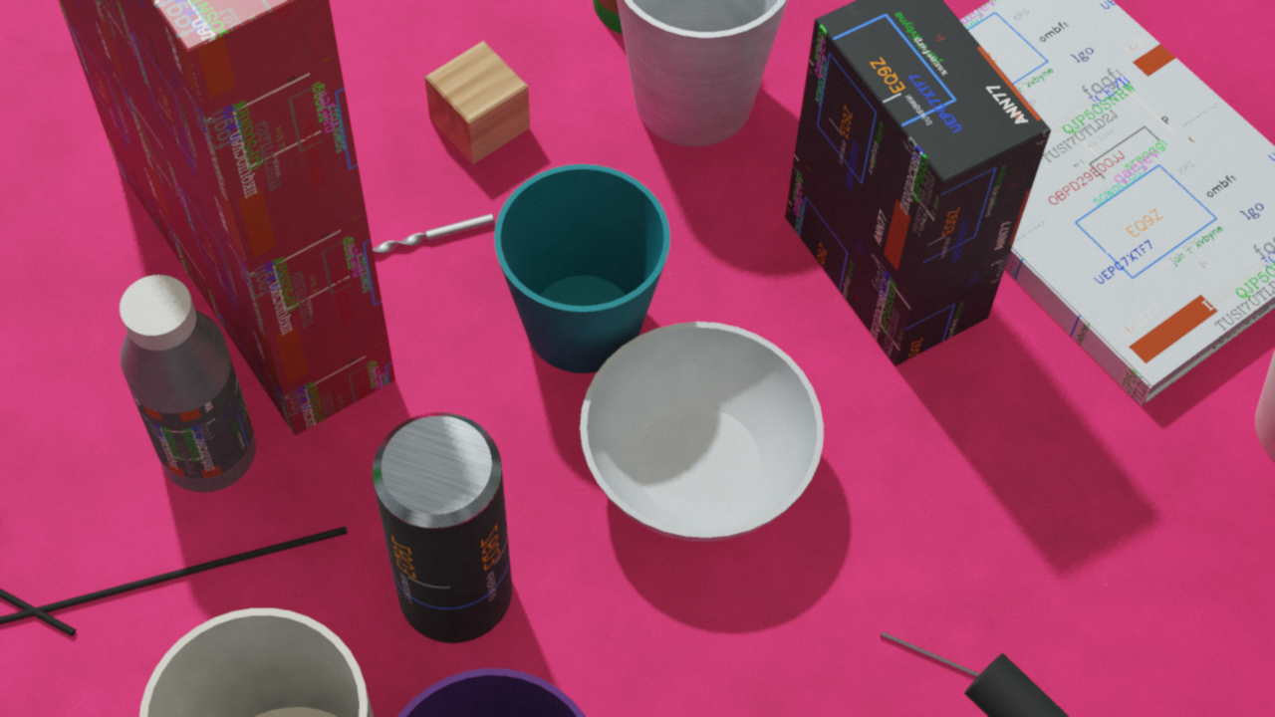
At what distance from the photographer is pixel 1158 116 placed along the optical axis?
3.461 ft

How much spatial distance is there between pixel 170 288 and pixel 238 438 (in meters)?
0.105

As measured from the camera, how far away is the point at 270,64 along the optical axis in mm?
746

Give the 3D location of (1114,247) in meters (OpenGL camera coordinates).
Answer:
(0.241, 0.056, -1.013)

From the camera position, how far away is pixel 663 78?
100.7 cm

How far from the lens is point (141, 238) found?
3.372 feet

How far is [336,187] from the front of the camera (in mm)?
832

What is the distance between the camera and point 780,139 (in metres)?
1.067

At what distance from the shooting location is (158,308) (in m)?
0.851

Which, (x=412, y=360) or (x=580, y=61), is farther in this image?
(x=580, y=61)

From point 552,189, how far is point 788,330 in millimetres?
142

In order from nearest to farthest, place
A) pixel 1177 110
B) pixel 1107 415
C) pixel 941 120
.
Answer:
pixel 941 120 → pixel 1107 415 → pixel 1177 110

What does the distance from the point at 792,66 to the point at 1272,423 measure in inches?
12.60

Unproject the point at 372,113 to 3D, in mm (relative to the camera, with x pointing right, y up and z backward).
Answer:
(-142, 131, -1070)

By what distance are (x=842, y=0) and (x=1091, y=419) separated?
0.935 feet

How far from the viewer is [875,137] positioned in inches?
35.45

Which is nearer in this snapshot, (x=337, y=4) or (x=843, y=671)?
(x=843, y=671)
